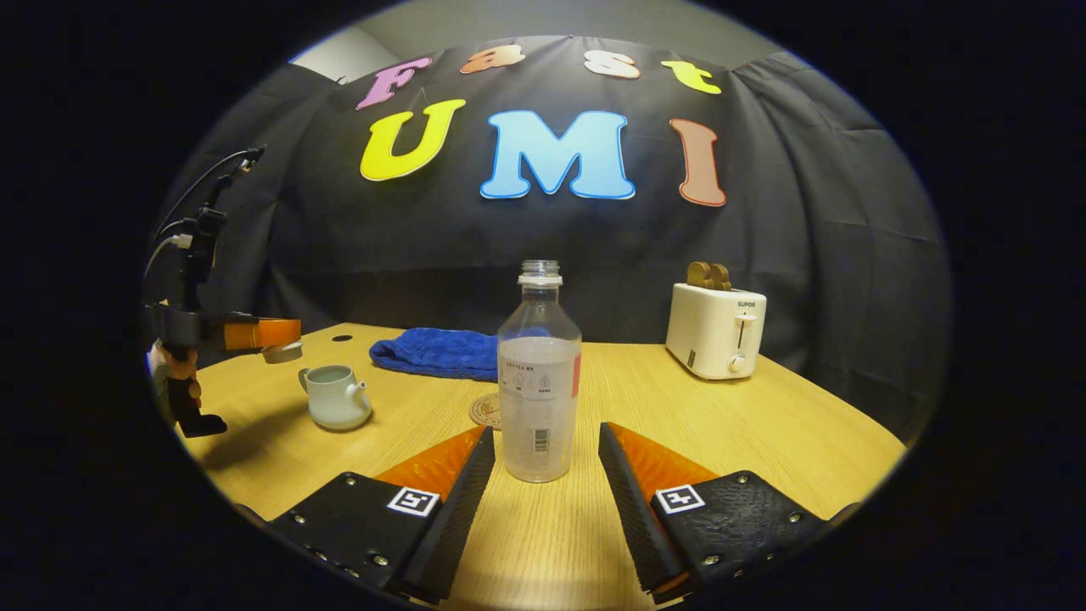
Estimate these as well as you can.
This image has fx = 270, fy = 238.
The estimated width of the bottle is 0.05 metres.
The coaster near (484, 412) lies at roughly 0.31 metres from the camera.
